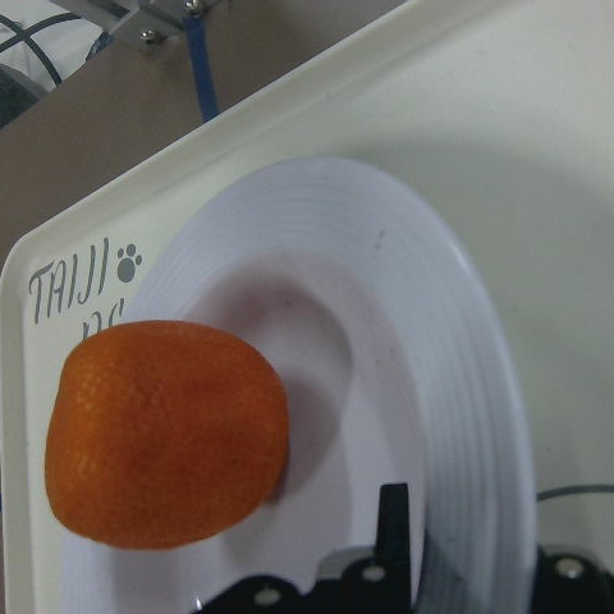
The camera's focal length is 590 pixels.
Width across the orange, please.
0.074 meters.

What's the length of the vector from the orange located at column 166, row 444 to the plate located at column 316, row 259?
0.072 meters.

